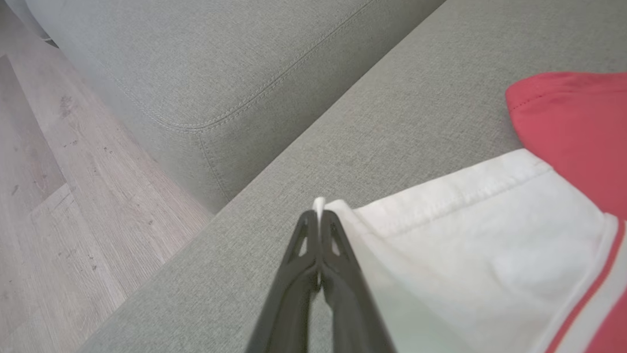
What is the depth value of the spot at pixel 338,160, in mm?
229 mm

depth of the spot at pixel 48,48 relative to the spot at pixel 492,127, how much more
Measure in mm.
1077 mm

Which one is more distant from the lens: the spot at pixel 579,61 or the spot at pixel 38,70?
the spot at pixel 38,70

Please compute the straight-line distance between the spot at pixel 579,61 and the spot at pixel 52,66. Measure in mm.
1675 mm

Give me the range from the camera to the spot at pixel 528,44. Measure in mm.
247 mm

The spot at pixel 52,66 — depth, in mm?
1187 mm

